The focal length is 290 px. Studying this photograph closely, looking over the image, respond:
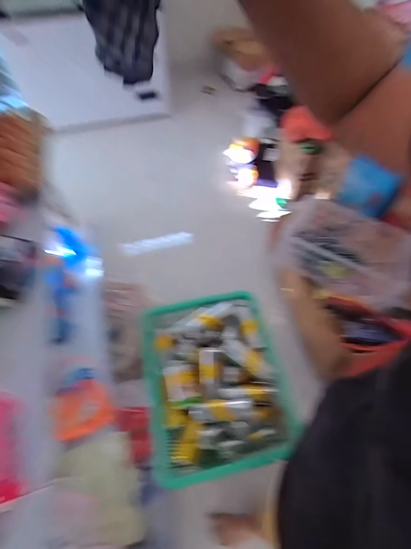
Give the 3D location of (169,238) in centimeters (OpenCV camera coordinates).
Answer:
(-30.8, -30.8, 248.8)

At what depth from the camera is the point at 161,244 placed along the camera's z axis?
2.373 metres

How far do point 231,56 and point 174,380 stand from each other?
186.6 cm

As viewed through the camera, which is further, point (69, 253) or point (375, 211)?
point (375, 211)

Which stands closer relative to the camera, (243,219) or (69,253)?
(69,253)

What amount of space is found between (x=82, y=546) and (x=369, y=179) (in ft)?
4.917

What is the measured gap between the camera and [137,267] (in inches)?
97.54

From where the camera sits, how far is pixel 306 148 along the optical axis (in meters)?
1.546

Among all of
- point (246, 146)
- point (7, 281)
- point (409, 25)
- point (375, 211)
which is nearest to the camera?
point (7, 281)

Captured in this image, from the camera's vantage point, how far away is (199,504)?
1013mm

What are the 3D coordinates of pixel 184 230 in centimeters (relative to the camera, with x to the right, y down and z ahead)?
(-17.0, -35.2, 232.5)

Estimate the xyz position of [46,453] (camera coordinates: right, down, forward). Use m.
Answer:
(-0.374, 0.422, 0.689)

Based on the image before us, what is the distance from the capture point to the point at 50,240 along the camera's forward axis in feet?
3.064

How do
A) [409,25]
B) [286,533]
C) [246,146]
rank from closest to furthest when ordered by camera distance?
[286,533]
[409,25]
[246,146]

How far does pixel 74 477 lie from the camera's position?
2.266 ft

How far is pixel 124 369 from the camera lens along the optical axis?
1044 mm

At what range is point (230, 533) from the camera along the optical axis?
3.262 ft

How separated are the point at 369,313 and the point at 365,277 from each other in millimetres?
154

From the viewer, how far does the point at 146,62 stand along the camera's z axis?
0.254 meters

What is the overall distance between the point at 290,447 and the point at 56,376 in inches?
24.00

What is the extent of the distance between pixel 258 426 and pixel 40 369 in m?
0.576

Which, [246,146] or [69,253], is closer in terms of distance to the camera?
[69,253]

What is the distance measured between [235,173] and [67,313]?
4.843ft
